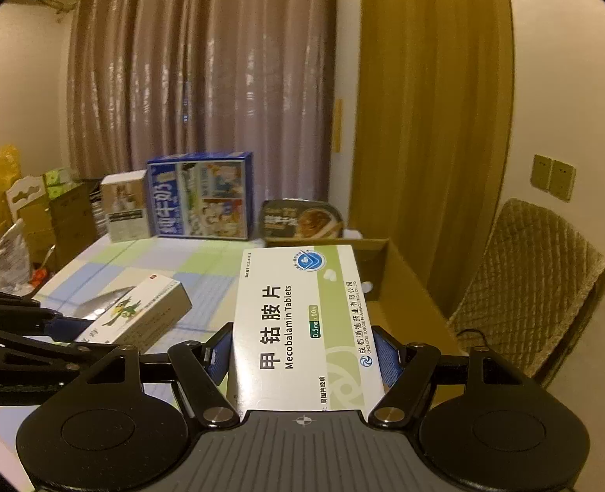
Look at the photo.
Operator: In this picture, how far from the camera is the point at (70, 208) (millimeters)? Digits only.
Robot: 1122
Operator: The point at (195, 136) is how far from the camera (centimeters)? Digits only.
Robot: 149.7
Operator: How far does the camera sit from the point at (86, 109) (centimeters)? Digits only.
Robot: 144.5
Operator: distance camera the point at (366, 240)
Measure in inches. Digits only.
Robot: 19.0
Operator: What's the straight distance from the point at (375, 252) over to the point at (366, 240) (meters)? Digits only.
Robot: 0.028
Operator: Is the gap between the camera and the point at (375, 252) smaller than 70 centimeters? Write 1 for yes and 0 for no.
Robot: 1
